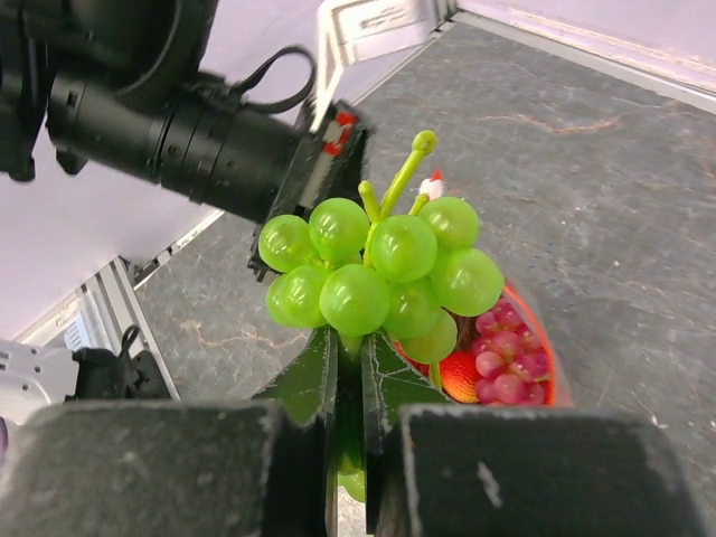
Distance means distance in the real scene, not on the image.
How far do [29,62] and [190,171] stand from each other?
7.1 cm

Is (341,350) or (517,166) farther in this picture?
(517,166)

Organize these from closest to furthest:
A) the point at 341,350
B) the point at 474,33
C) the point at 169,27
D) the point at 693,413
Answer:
the point at 341,350 → the point at 169,27 → the point at 693,413 → the point at 474,33

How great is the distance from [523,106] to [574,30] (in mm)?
153

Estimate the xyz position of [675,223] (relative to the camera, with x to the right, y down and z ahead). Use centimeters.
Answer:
(33.1, -4.9, 45.1)

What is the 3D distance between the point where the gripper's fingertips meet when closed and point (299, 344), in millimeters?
392

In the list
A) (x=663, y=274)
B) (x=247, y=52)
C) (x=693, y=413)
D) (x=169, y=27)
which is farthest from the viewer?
(x=247, y=52)

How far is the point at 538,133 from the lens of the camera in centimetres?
56.7

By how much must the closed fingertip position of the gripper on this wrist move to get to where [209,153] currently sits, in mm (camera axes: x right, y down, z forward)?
(-67, -71, 54)

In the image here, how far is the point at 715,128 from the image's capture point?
489mm

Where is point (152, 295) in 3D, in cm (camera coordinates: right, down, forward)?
(-30.9, 3.9, 65.5)

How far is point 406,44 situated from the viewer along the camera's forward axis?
191mm

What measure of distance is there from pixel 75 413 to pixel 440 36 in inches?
32.67

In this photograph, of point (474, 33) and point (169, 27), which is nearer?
point (169, 27)

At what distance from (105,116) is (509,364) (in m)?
0.261

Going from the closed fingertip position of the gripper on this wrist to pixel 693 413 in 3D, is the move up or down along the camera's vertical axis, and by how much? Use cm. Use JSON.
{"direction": "down", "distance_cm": 10.5}

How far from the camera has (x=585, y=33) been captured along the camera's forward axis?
616 mm

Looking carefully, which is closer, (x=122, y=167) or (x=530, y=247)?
(x=122, y=167)

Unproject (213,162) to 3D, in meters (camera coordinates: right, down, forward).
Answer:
(-0.068, -0.050, 0.205)

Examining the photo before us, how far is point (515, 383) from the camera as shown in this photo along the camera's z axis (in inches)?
10.68

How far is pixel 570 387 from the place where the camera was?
0.409 metres

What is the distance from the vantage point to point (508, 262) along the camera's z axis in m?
0.491

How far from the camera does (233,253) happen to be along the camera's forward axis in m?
0.642

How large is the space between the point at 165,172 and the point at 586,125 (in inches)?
20.82

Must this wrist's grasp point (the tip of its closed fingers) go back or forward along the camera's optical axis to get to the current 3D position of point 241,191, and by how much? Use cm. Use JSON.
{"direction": "forward", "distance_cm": 6.4}

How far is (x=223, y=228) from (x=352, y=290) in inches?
23.86

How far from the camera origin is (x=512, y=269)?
486 millimetres
